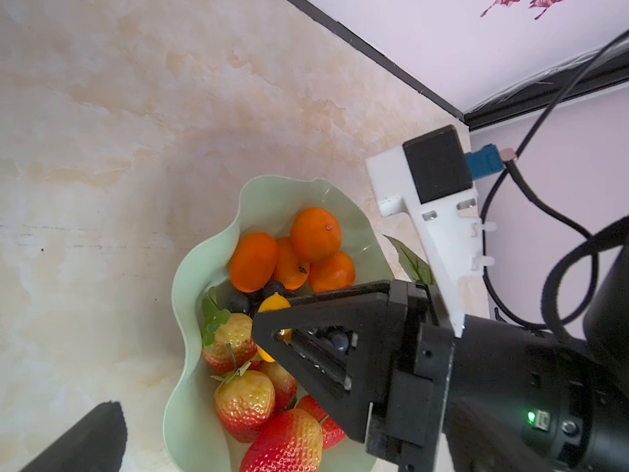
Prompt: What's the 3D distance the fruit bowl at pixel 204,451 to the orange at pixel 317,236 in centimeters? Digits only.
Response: 15.2

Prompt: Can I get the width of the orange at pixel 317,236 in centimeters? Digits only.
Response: 4.1

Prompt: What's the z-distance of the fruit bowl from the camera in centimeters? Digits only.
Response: 19.5

